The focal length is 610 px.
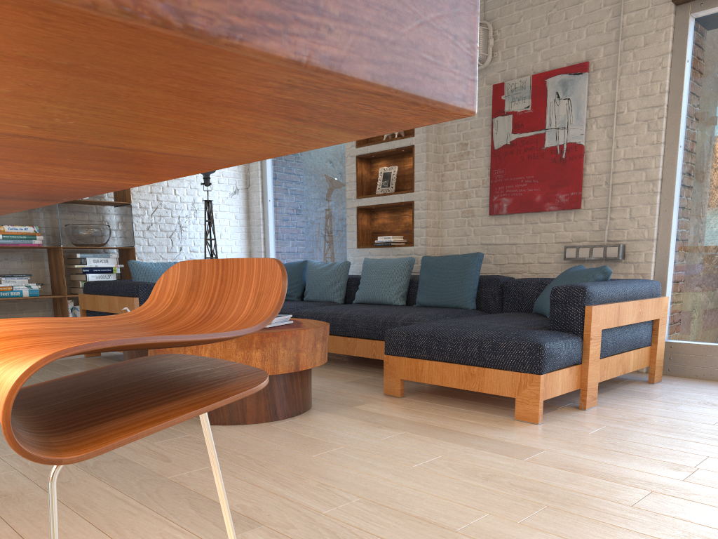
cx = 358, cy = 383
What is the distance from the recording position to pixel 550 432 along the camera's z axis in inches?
108

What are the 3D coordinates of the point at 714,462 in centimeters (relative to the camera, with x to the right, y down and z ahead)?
(135, 30, 232)

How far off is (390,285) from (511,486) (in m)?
2.96

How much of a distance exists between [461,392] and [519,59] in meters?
2.62

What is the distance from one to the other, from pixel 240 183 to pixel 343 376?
374 centimetres

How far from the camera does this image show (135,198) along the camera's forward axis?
6100 millimetres

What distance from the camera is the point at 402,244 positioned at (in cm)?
537

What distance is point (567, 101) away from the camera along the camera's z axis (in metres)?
4.22

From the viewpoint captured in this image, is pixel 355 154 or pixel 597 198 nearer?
pixel 597 198

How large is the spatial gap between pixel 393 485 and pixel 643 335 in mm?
2239

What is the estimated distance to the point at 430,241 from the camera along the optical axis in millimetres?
5108

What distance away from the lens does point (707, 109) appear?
375cm

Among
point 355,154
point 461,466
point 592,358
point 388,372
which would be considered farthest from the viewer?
point 355,154

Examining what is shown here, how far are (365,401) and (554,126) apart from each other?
2.49 metres

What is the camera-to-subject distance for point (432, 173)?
502cm

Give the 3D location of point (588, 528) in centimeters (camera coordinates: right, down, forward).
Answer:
(66, 42, 176)

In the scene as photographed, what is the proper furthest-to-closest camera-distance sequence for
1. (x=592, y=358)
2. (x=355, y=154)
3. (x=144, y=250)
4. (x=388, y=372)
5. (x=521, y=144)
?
1. (x=144, y=250)
2. (x=355, y=154)
3. (x=521, y=144)
4. (x=388, y=372)
5. (x=592, y=358)

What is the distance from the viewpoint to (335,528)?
5.85 feet

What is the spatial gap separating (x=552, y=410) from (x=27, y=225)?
4.82 metres

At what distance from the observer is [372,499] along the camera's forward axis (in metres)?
2.00

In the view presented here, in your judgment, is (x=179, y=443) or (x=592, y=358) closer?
(x=179, y=443)

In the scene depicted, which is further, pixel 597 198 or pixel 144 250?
pixel 144 250

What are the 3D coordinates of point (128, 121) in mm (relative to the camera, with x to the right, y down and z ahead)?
(-143, -163, 381)
